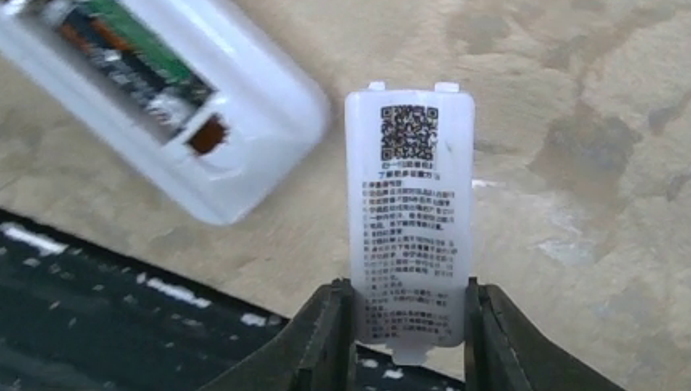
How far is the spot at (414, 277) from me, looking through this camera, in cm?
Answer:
14.0 centimetres
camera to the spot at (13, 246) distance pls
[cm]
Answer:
22.1 centimetres
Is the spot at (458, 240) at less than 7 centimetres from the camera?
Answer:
no
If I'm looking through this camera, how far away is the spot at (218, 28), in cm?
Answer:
16.9 centimetres
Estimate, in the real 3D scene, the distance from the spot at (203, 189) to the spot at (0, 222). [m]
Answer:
0.076 metres
